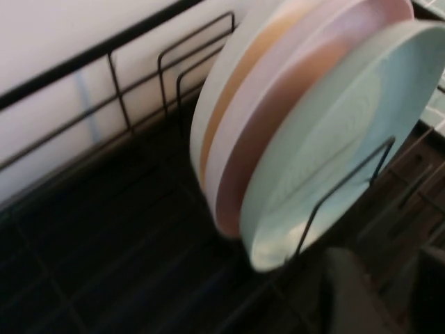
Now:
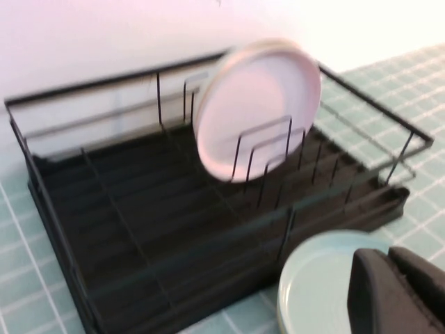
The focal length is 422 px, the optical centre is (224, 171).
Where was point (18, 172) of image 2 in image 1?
out of view
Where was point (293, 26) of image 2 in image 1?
out of view
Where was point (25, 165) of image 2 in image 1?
out of view
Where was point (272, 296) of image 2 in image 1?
out of view
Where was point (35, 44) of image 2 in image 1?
out of view
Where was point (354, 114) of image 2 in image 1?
hidden
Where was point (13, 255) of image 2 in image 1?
out of view
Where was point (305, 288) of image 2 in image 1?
out of view
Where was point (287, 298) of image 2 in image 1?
out of view
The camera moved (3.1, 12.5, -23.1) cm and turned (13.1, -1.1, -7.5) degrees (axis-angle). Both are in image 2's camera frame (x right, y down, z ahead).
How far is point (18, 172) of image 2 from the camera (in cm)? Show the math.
Same point in image 1: out of view, so can't triangulate
Depth: about 61.1 cm
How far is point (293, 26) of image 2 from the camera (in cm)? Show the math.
Same point in image 1: out of view, so can't triangulate
Depth: about 72.7 cm
